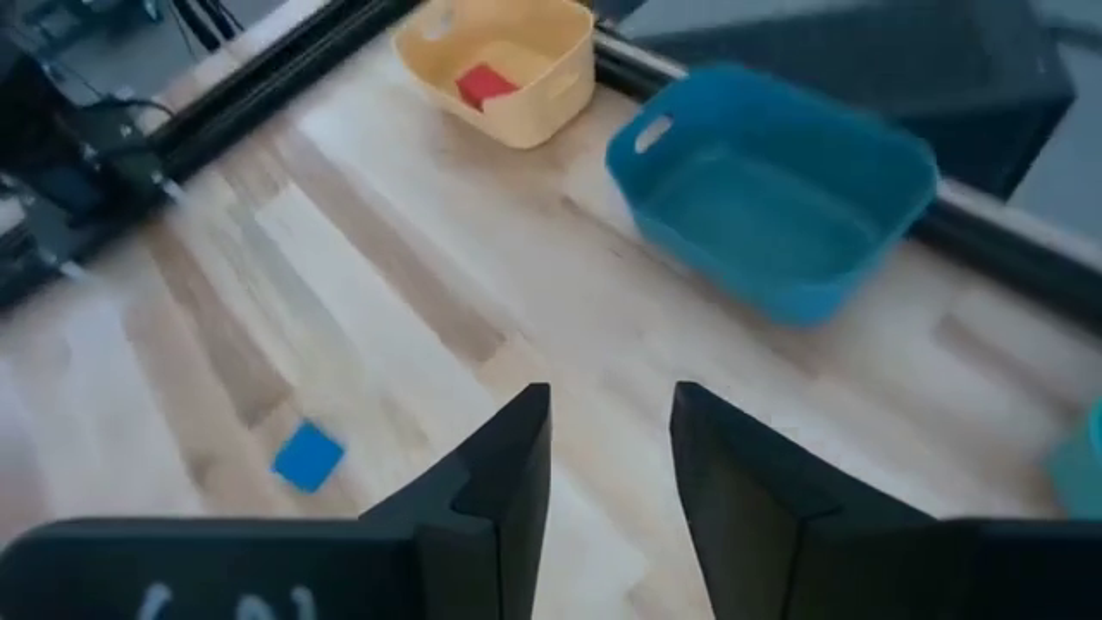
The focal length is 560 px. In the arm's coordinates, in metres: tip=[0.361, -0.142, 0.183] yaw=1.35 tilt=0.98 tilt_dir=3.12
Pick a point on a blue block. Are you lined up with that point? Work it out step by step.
Blue block: at (307, 457)
Spot straight below the gripper: (699, 570)
Offset right in the picture ~ -0.217 m
Offset up in the picture ~ 0.068 m
Picture right, in the arm's axes = (cos(yaw), sin(yaw)) = (cos(1.35), sin(1.35)) = (0.219, 0.976)
Picture up, in the arm's axes = (-sin(yaw), cos(yaw)) = (-0.976, 0.219)
Move = offset right * picture right + offset up * picture up = -0.217 * (0.219, 0.976) + 0.068 * (-0.976, 0.219) = (-0.114, -0.197) m
New position = tip + move = (0.361, -0.142) + (-0.114, -0.197) = (0.247, -0.339) m
Length of the move = sqrt((-0.114)**2 + (-0.197)**2) = 0.228 m
Lined up (within 0.02 m)? 0.228 >= 0.02, so no
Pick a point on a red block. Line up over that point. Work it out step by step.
Red block: at (479, 85)
Spot straight below the gripper: (699, 570)
Offset right in the picture ~ -0.123 m
Offset up in the picture ~ 0.362 m
Picture right, in the arm's axes = (cos(yaw), sin(yaw)) = (cos(1.35), sin(1.35)) = (0.219, 0.976)
Picture up, in the arm's axes = (-sin(yaw), cos(yaw)) = (-0.976, 0.219)
Move = offset right * picture right + offset up * picture up = -0.123 * (0.219, 0.976) + 0.362 * (-0.976, 0.219) = (-0.380, -0.041) m
New position = tip + move = (0.361, -0.142) + (-0.380, -0.041) = (-0.019, -0.183) m
Length of the move = sqrt((-0.380)**2 + (-0.041)**2) = 0.382 m
Lined up before moving (within 0.02 m)? 0.382 >= 0.02, so no
